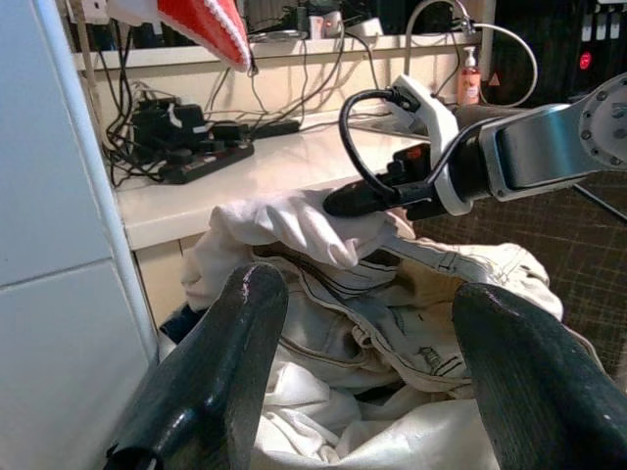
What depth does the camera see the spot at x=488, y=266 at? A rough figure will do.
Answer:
12 inches
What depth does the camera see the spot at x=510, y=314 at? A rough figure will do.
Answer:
3 inches
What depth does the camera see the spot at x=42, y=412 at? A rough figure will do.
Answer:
13 inches
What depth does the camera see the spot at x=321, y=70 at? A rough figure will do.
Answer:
45 inches
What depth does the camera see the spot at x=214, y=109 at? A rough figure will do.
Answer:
42 inches
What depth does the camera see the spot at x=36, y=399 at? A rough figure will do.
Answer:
12 inches
